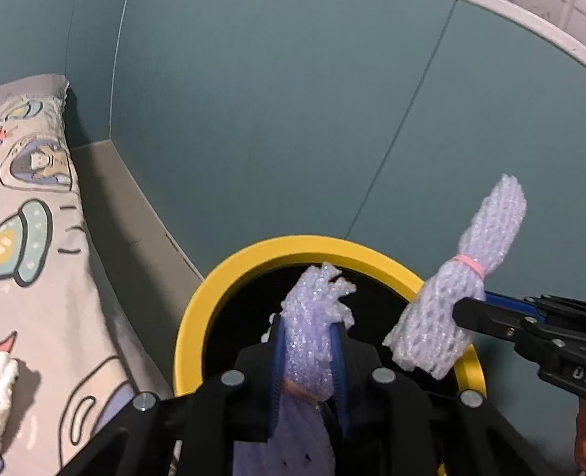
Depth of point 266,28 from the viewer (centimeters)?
41.7
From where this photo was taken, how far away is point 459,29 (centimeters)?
22.8
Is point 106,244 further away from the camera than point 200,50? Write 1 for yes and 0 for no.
1
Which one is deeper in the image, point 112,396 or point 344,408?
point 112,396
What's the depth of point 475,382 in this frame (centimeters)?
20.4
